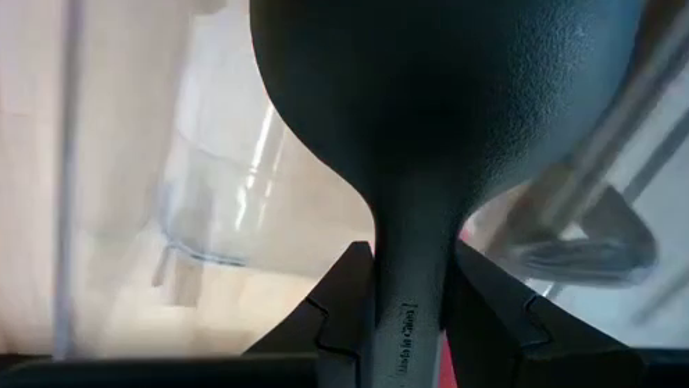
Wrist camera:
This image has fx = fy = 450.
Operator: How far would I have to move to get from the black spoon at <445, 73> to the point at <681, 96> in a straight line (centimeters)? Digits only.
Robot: 18.2
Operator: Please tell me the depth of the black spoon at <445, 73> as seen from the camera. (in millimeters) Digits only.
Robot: 73
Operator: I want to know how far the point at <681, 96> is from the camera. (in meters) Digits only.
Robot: 0.193
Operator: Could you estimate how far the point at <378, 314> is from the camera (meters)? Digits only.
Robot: 0.092
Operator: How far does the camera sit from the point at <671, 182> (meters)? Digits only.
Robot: 0.227
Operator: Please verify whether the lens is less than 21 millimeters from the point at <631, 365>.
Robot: no
